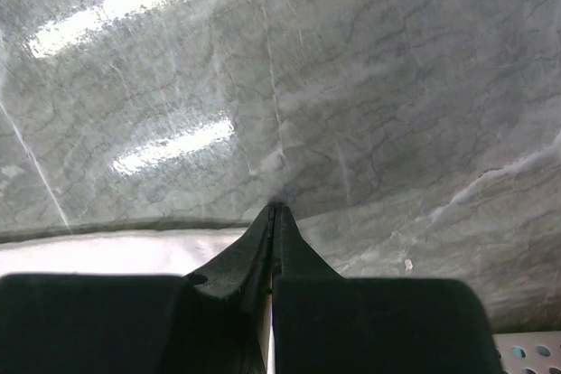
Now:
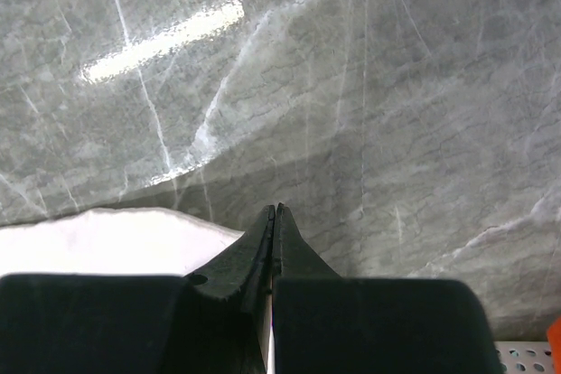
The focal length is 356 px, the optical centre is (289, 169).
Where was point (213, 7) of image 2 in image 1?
out of view
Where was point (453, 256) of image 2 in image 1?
[432, 219]
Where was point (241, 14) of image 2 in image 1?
out of view
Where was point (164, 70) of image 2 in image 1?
out of view
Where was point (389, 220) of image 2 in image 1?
[329, 168]
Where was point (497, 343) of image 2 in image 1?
[496, 339]
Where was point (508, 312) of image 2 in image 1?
[509, 294]
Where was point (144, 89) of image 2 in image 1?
out of view
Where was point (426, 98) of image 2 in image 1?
out of view
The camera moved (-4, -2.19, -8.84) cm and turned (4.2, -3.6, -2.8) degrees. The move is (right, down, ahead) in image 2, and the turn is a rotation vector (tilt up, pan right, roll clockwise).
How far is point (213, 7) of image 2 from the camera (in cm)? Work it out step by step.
Same point in image 1: out of view, so can't triangulate
Depth by eye ≈ 17.5 cm
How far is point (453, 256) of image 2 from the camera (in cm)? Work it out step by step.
Same point in image 1: (432, 219)
Lens distortion: small
With the camera's turn undone = (432, 219) rotated by (-4.2, 3.6, 2.8) degrees = (458, 256)
Parallax in x = 458 − 453 = 5 px, too small to triangulate
Depth by eye ≈ 23.3 cm
